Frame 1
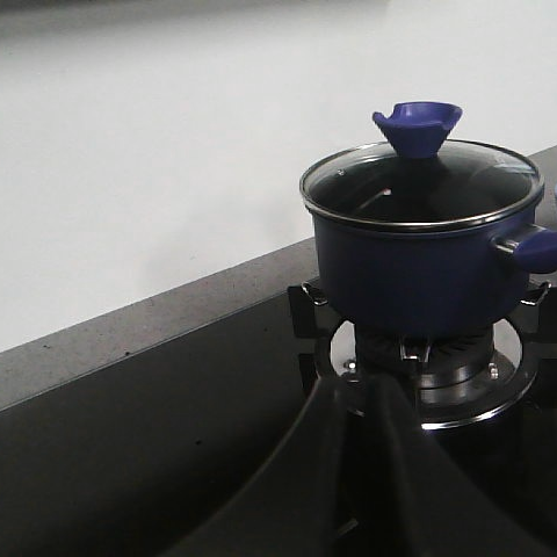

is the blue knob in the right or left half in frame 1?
right

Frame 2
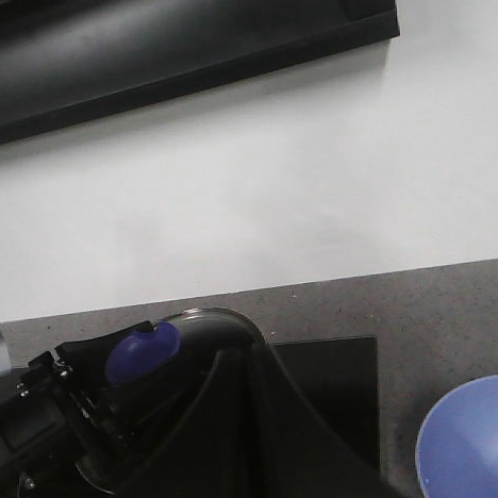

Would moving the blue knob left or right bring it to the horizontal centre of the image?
right

